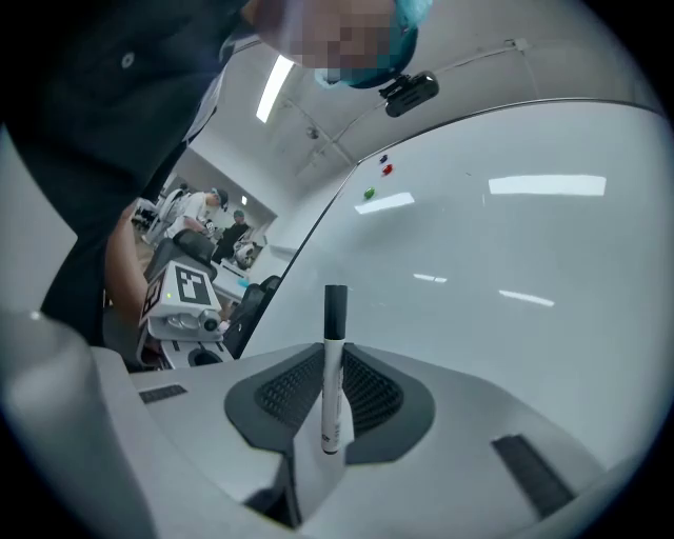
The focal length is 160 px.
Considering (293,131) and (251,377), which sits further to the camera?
(293,131)

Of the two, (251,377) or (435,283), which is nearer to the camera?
(251,377)

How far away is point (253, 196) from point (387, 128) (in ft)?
9.06

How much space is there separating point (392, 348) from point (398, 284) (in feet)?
0.24

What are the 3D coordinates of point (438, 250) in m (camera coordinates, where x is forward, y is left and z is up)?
(0.161, -0.112, 0.020)

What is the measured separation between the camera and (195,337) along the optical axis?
0.15 m

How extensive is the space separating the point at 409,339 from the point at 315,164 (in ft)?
10.28

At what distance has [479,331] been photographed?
0.327 feet

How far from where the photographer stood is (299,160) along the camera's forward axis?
2643 millimetres

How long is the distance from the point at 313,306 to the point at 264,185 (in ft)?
11.71

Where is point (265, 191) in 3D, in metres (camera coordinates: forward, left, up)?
(3.014, 1.533, 1.631)

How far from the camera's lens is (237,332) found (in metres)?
0.78

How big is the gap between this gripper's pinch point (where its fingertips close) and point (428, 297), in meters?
0.11

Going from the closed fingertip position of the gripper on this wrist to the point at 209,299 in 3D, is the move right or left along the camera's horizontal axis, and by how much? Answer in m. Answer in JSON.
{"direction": "left", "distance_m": 0.176}

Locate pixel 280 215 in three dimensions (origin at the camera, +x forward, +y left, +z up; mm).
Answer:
(3287, 1265, 1158)

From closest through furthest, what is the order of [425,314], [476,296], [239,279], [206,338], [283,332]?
1. [476,296]
2. [425,314]
3. [206,338]
4. [283,332]
5. [239,279]

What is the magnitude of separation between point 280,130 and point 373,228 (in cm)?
304.0

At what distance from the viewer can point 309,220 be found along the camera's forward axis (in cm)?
174.7

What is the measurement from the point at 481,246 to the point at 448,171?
14.9 cm

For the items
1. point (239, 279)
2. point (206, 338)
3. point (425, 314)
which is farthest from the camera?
point (239, 279)

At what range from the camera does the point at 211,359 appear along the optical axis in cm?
15.3

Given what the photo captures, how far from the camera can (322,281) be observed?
297mm

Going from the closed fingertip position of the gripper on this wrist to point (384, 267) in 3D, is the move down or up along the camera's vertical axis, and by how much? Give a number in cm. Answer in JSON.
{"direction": "up", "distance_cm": 5.3}

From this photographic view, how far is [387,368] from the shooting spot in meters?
0.07

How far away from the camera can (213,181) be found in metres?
2.57

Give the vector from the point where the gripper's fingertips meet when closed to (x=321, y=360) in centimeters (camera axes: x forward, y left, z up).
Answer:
(-0.2, 0.5, -1.3)

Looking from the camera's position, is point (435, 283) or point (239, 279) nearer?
point (435, 283)
